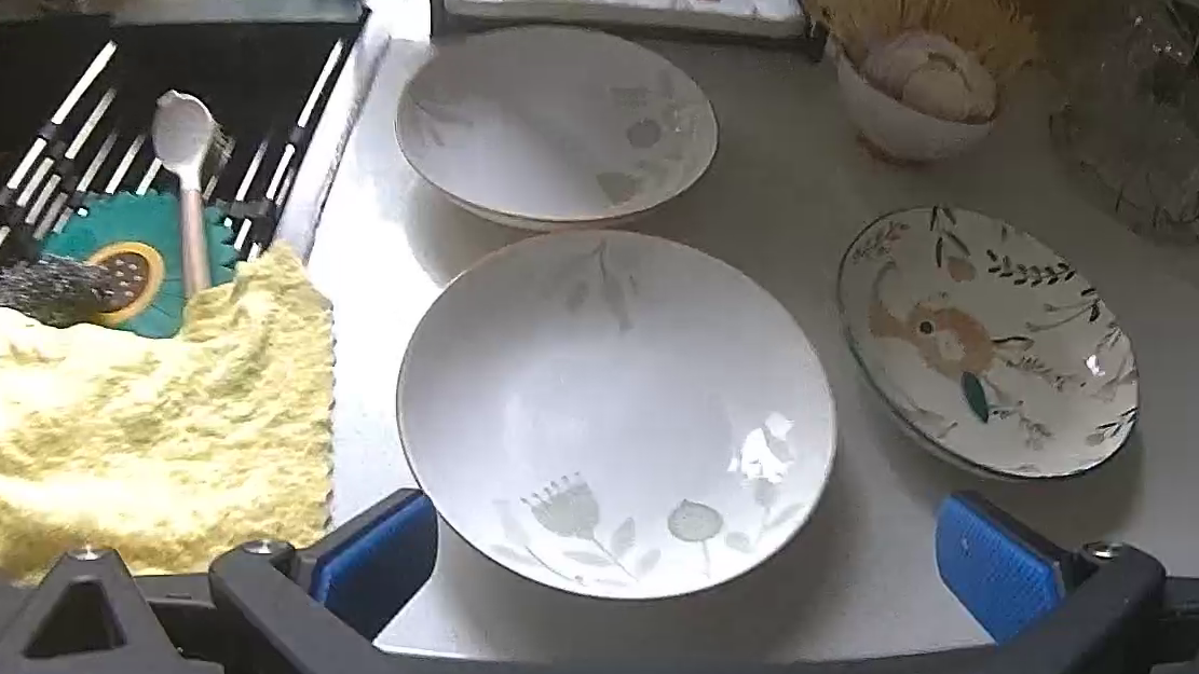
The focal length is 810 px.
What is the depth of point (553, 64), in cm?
50.3
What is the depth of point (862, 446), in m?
0.386
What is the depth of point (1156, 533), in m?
0.380
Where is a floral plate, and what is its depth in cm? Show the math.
Location: (537, 128)
Opposite edges: (397, 128), (717, 128)
Apparent span = 717 - 397 = 320 px
Real span ≈ 18.5 cm
Depth = focal length * real span / apparent span = 810 * 18.5 / 320 = 46.8 cm
